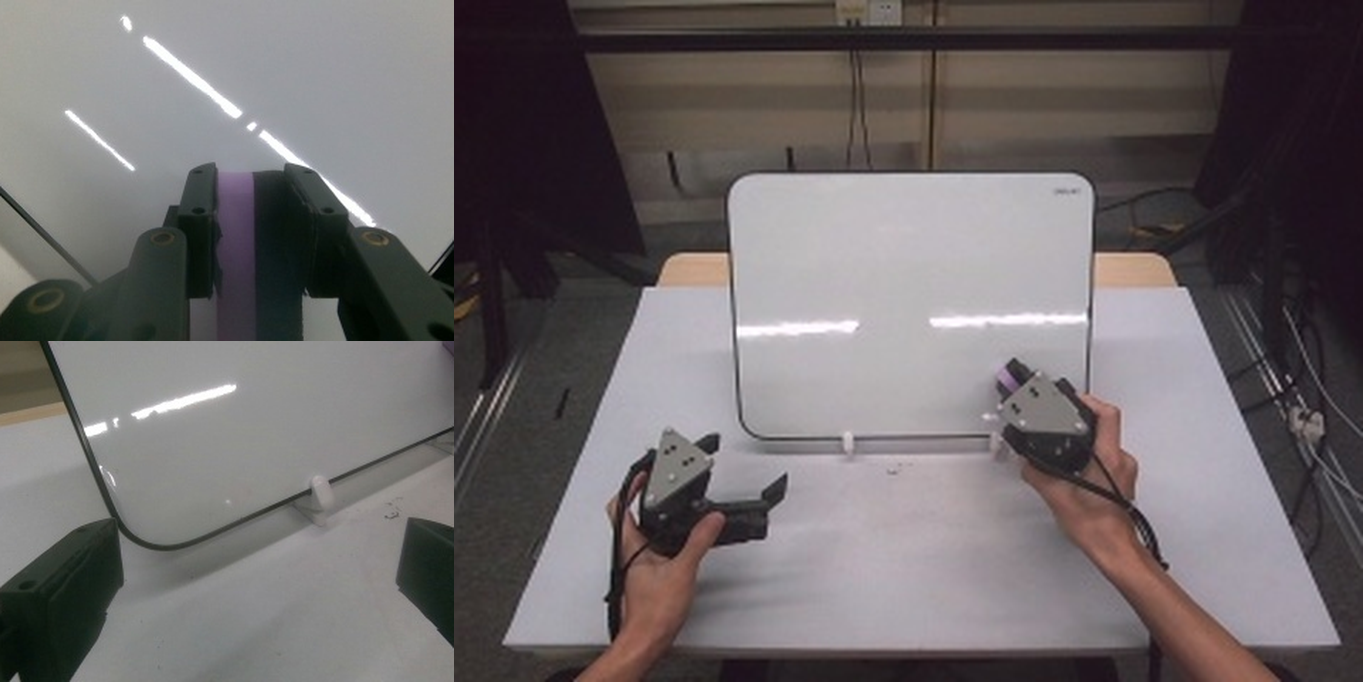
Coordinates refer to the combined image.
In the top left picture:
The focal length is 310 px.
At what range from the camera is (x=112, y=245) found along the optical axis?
5.62 inches

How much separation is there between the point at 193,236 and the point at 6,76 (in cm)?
14.1

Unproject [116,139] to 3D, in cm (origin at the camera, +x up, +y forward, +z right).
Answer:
(1.5, 14.8, -5.3)

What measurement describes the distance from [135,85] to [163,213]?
6.4 centimetres

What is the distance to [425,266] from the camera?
14.7 centimetres

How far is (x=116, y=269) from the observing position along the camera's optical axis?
0.465ft

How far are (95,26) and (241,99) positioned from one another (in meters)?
0.083

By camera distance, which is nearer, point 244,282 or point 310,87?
point 244,282

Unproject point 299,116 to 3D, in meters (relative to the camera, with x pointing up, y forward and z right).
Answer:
(0.026, 0.151, 0.036)

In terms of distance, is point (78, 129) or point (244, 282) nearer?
point (244, 282)

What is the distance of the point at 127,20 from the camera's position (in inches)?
6.10

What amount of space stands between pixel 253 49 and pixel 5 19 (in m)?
0.127

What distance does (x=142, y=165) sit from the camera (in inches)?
5.79

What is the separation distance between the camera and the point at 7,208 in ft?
0.551

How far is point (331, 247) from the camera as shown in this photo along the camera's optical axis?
0.249ft

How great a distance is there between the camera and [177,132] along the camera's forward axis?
14.9 centimetres

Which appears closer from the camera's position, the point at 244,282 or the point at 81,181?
the point at 244,282
